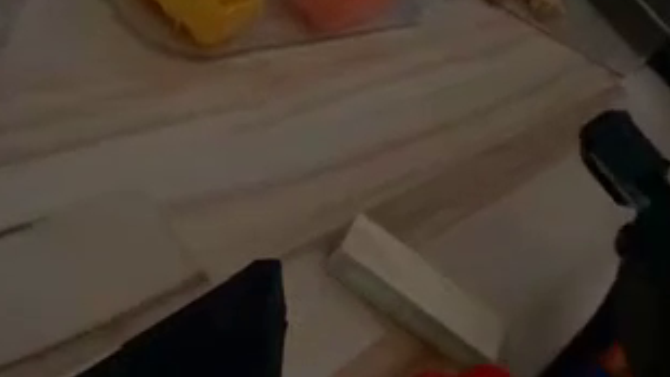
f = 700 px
[request] Quick one: pixel (222, 139) or pixel (313, 31), which is farther out from the camera?
[reply] pixel (313, 31)
[request] Please report the distance between the lens and pixel (508, 326).
[reply] 322 mm
[request] Relative to the camera, is pixel (343, 349) farther off than pixel (315, 131)? True or false?
[reply] false
